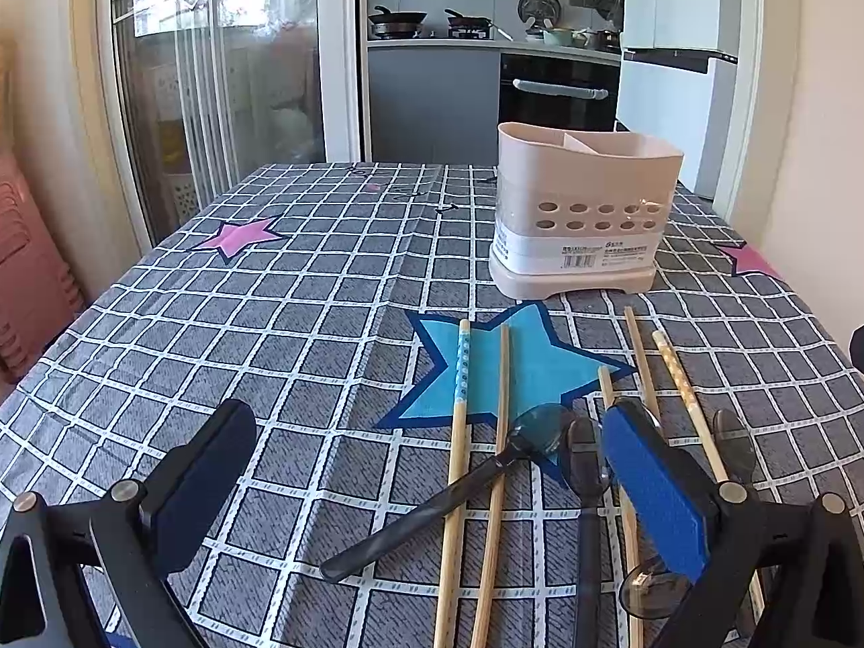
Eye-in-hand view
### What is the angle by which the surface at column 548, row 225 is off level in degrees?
88 deg.

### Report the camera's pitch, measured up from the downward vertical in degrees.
52 deg.

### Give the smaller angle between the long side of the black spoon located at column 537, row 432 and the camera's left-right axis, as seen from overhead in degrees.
43 deg.

